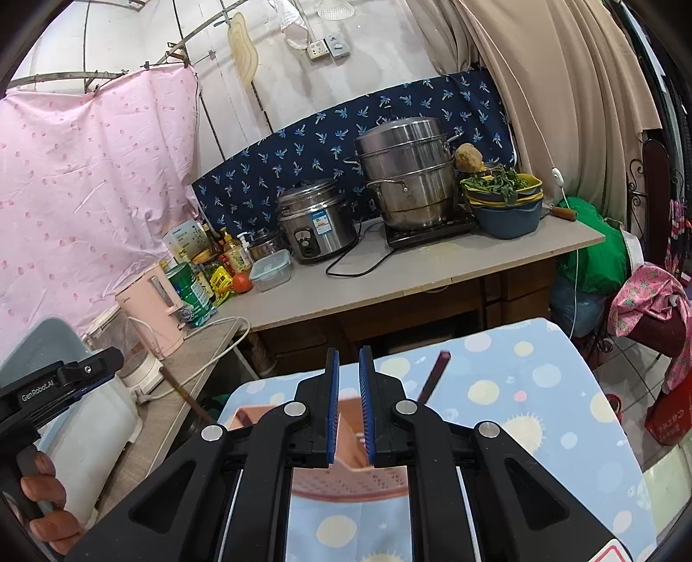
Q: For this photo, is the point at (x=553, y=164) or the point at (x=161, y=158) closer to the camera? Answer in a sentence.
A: In the comparison between the point at (x=553, y=164) and the point at (x=161, y=158), the closer to the camera is the point at (x=553, y=164).
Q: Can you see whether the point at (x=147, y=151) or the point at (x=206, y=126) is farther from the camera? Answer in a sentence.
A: Out of the point at (x=147, y=151) and the point at (x=206, y=126), the one further from the camera is the point at (x=206, y=126).
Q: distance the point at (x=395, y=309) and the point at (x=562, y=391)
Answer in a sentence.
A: The real-world distance between the point at (x=395, y=309) and the point at (x=562, y=391) is approximately 52 cm.
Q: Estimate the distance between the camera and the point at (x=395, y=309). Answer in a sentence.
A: The point at (x=395, y=309) lies at roughly 74 cm from the camera.
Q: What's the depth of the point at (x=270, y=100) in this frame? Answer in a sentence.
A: The range from the camera to the point at (x=270, y=100) is 97 cm.
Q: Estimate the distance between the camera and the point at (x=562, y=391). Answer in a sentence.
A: Along the camera's viewing axis, the point at (x=562, y=391) is 27 cm out.
